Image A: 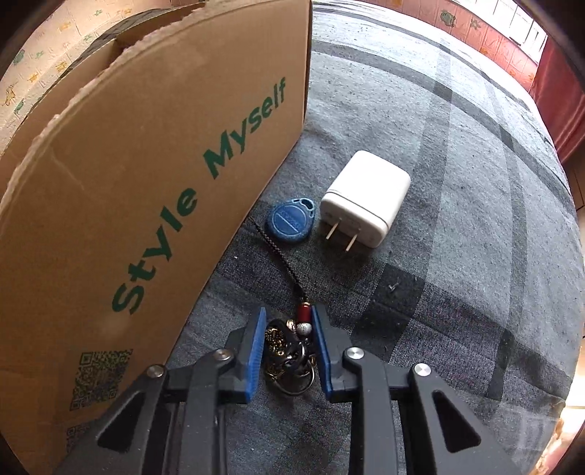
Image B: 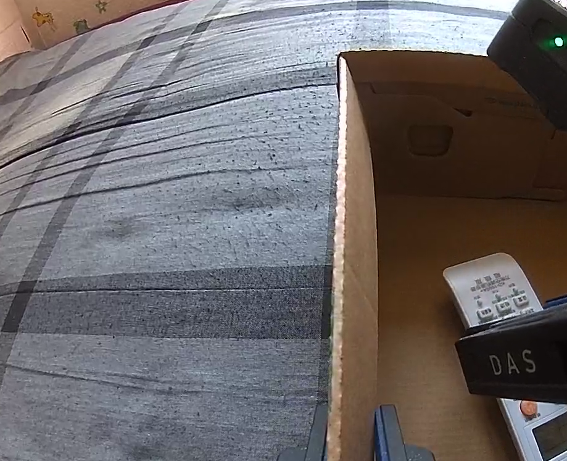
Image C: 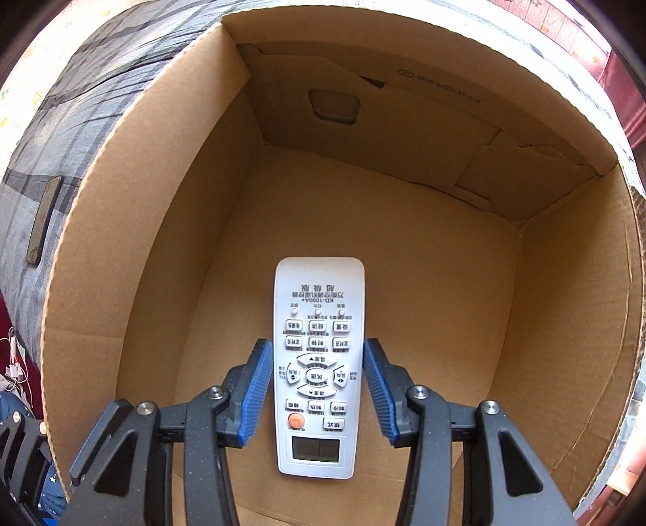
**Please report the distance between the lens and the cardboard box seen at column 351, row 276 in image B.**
4.2 in

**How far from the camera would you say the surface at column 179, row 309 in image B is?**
9.7 in

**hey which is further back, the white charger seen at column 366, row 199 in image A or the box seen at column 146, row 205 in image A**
the white charger

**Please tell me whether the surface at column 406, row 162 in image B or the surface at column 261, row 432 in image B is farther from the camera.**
the surface at column 406, row 162 in image B

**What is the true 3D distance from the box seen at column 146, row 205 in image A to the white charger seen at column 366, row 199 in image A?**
4.1 in

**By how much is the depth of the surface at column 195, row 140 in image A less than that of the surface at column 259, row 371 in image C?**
1.3 in

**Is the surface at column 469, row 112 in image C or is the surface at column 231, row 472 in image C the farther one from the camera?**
the surface at column 231, row 472 in image C

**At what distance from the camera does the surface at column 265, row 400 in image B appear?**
7.5 in

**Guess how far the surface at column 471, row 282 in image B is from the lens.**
7.4 in

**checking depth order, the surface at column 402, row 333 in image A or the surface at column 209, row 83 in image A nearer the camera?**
the surface at column 209, row 83 in image A

